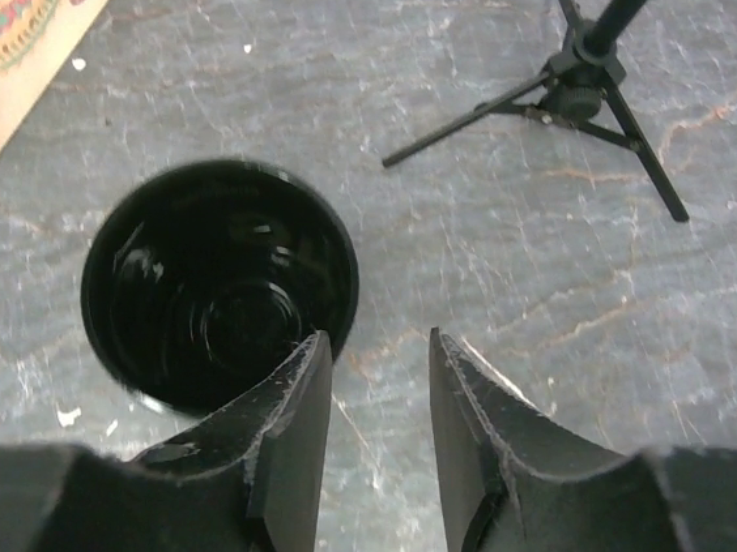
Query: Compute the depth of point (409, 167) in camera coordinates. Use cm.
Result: 34.0 centimetres
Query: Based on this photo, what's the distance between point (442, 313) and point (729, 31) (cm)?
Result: 29.5 centimetres
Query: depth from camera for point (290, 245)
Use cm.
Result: 24.7 centimetres
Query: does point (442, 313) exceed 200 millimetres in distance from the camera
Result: Yes
